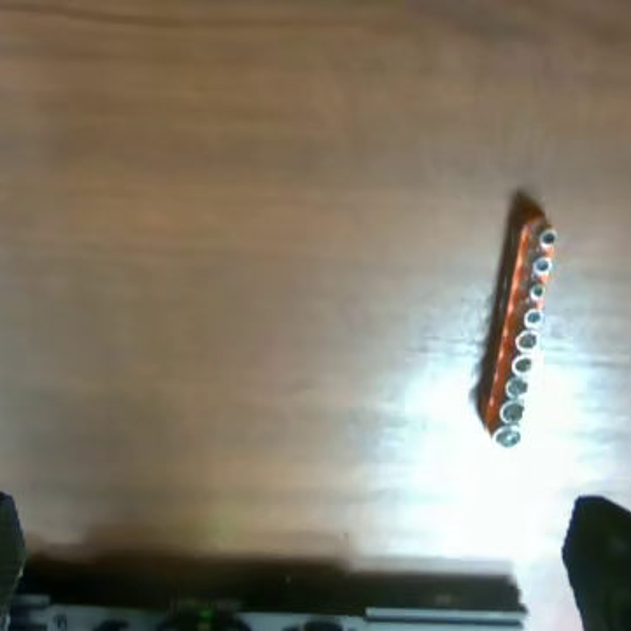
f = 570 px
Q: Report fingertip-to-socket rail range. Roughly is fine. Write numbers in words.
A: Two hundred seventeen millimetres
